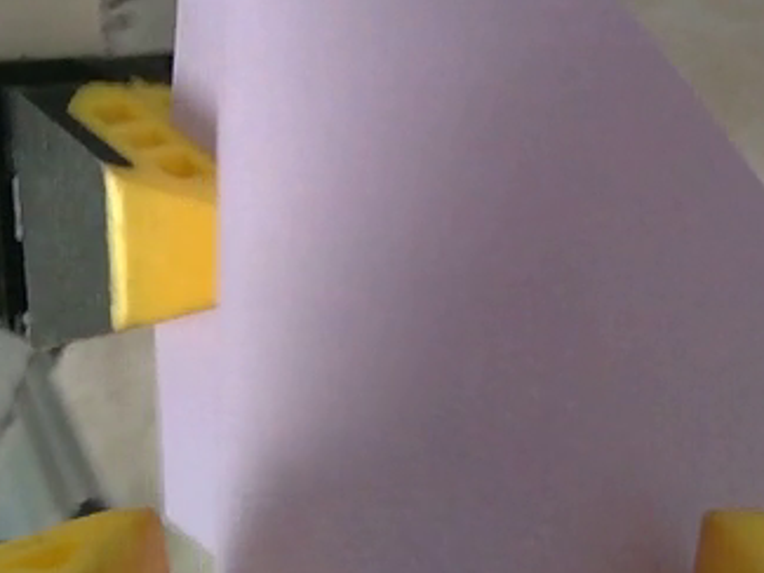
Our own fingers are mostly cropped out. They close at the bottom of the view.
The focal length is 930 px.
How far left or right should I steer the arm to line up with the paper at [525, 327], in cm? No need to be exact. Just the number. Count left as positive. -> -1
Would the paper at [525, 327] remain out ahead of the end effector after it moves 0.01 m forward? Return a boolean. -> true
